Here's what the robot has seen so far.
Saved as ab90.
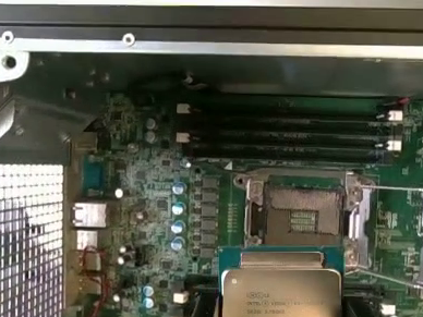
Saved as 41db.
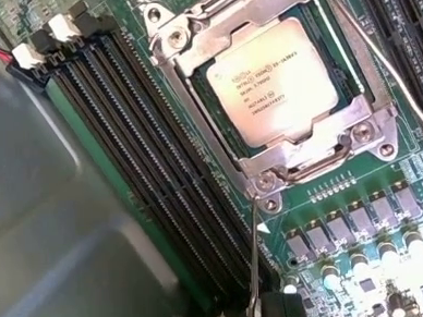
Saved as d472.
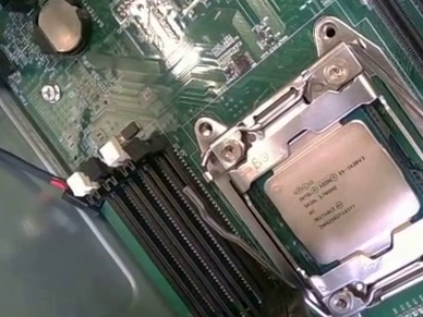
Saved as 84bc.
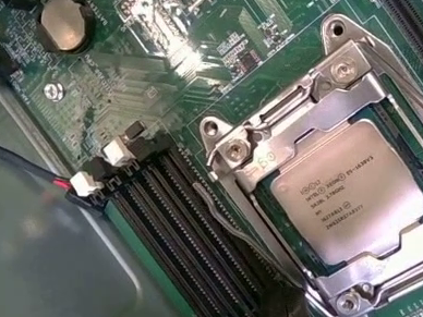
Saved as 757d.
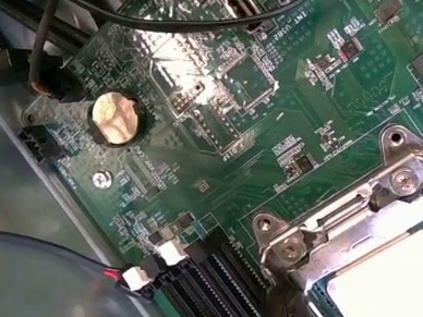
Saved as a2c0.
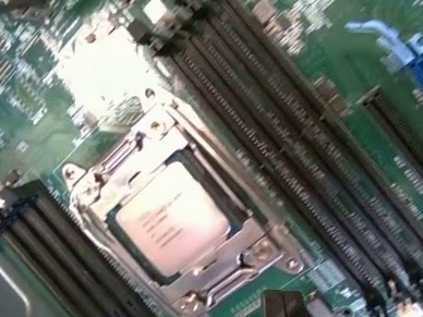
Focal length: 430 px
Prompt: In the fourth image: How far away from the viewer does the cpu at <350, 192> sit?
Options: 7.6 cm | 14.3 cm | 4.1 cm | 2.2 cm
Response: 14.3 cm

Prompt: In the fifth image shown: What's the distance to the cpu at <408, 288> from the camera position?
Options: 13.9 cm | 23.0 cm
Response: 13.9 cm

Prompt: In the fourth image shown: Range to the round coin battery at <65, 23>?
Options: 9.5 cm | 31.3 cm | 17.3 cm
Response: 17.3 cm

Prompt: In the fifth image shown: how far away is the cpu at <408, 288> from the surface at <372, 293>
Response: 1.2 cm

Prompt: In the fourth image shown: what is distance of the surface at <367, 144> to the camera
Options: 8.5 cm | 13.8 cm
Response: 13.8 cm

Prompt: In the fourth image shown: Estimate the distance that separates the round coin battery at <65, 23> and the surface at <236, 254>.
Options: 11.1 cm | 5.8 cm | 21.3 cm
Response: 11.1 cm

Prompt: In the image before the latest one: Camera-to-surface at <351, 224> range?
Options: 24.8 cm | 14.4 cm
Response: 14.4 cm

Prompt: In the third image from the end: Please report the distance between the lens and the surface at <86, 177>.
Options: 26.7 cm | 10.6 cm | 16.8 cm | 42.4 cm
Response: 16.8 cm

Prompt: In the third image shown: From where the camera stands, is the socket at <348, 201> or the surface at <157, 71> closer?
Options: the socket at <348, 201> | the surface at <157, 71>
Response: the socket at <348, 201>

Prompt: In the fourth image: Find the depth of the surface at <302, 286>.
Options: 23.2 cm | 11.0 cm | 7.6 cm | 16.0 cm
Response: 16.0 cm

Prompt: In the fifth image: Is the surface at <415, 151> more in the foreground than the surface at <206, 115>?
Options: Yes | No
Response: Yes

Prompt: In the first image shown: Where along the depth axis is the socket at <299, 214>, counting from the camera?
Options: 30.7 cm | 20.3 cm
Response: 30.7 cm

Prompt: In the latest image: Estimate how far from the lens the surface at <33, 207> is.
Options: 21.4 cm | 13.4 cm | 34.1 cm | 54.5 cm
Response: 21.4 cm

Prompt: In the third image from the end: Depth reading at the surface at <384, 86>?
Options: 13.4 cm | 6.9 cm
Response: 13.4 cm

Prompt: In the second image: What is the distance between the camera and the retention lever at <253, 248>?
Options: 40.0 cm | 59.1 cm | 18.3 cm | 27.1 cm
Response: 18.3 cm

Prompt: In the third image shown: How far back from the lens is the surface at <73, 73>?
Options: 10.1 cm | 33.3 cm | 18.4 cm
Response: 18.4 cm

